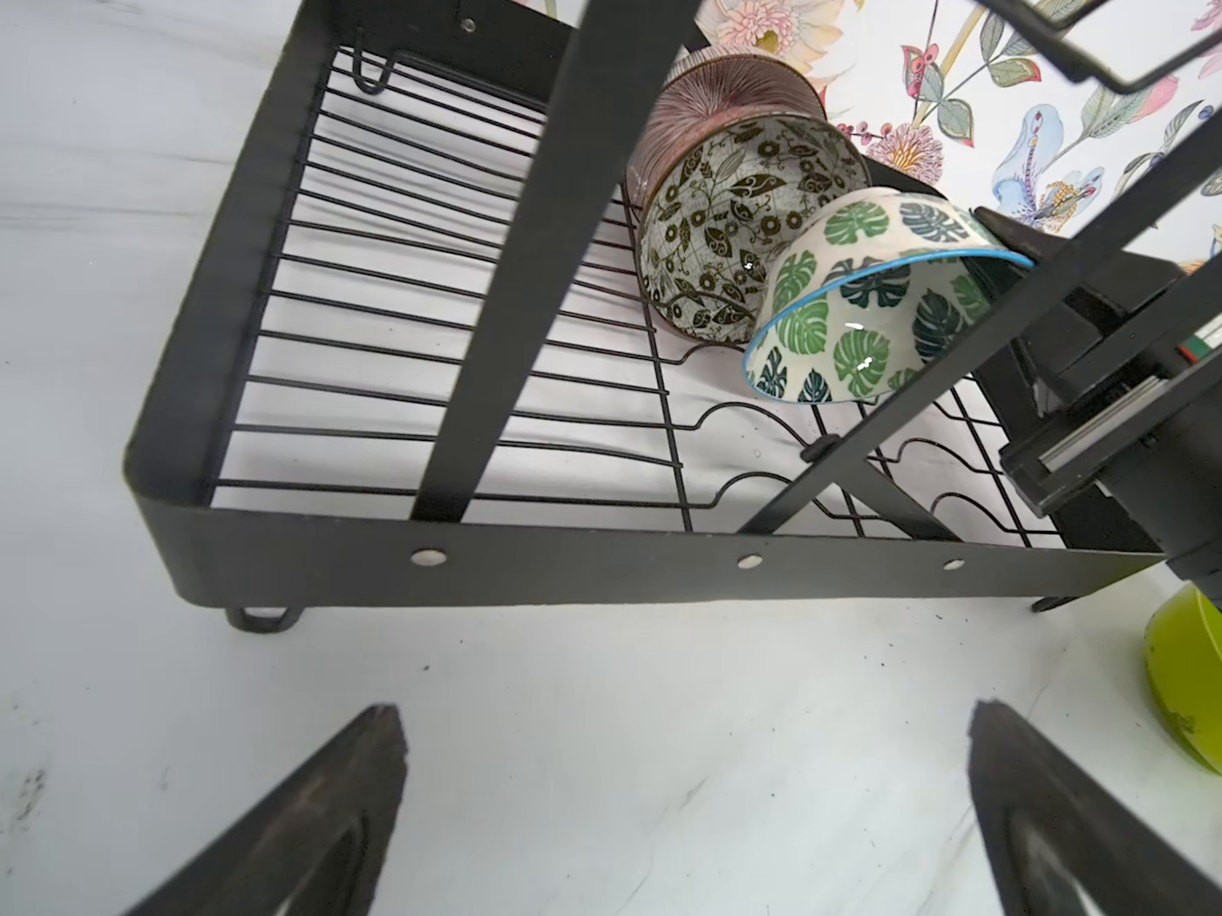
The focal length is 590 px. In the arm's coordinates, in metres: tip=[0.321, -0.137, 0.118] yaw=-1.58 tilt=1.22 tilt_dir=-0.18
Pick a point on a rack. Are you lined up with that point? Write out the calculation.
Rack: pixel (548, 557)
Where the gripper would land if it went straight down: (515, 842)
Error right in the picture ≈ -0.014 m (measured parallel to the ground, though from here the point appears right of the landing spot)
Error up in the picture ≈ 0.058 m
Picture right, in the arm's axes = (cos(yaw), sin(yaw)) = (cos(-1.58), sin(-1.58)) = (-0.009, -1.000)
Picture up, in the arm's axes = (-sin(yaw), cos(yaw)) = (1.000, -0.009)
Move = error right × picture right + error up × picture up = -0.014 × (-0.009, -1.000) + 0.058 × (1.000, -0.009) = (0.058, 0.013) m
New position = tip + move = (0.321, -0.137) + (0.058, 0.013) = (0.379, -0.124) m
Distance to move = √(0.058² + 0.013²) = 0.059 m
Lined up (within 0.02 m)? 0.059 ≥ 0.02, so no
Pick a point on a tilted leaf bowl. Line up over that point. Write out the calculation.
Tilted leaf bowl: pixel (846, 307)
Where the gripper would land if it went straight down: (515, 842)
Error right in the picture ≈ 0.106 m
Error up in the picture ≈ 0.198 m
Picture right, in the arm's axes = (cos(yaw), sin(yaw)) = (cos(-1.58), sin(-1.58)) = (-0.009, -1.000)
Picture up, in the arm's axes = (-sin(yaw), cos(yaw)) = (1.000, -0.009)
Move = error right × picture right + error up × picture up = 0.106 × (-0.009, -1.000) + 0.198 × (1.000, -0.009) = (0.197, -0.108) m
New position = tip + move = (0.321, -0.137) + (0.197, -0.108) = (0.518, -0.245) m
Distance to move = √(0.197² + (-0.108)²) = 0.225 m
Lined up already (within 0.02 m)? 0.225 ≥ 0.02, so no
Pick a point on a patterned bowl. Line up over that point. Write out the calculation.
Patterned bowl: pixel (730, 243)
Where the gripper would land if it went straight down: (515, 842)
Error right in the picture ≈ 0.064 m
Error up in the picture ≈ 0.262 m
Picture right, in the arm's axes = (cos(yaw), sin(yaw)) = (cos(-1.58), sin(-1.58)) = (-0.009, -1.000)
Picture up, in the arm's axes = (-sin(yaw), cos(yaw)) = (1.000, -0.009)
Move = error right × picture right + error up × picture up = 0.064 × (-0.009, -1.000) + 0.262 × (1.000, -0.009) = (0.261, -0.066) m
New position = tip + move = (0.321, -0.137) + (0.261, -0.066) = (0.582, -0.203) m
Distance to move = √(0.261² + (-0.066)²) = 0.269 m
Lined up already (within 0.02 m)? 0.269 ≥ 0.02, so no
